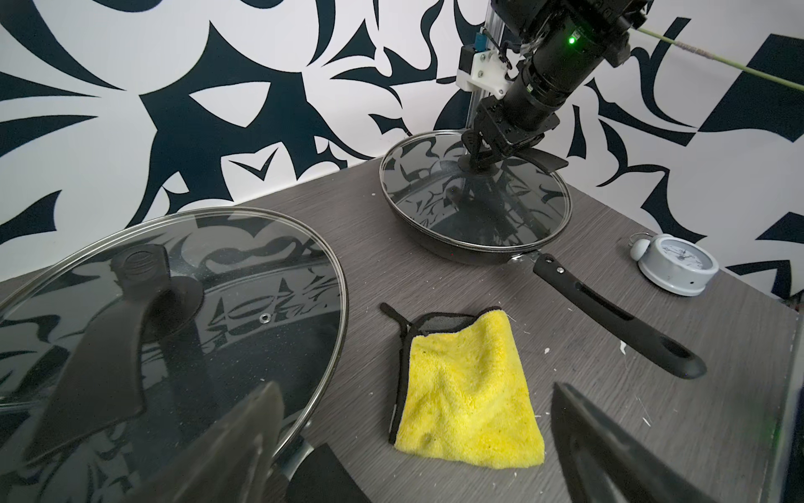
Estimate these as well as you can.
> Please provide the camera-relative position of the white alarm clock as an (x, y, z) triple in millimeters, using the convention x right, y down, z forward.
(397, 32, 416)
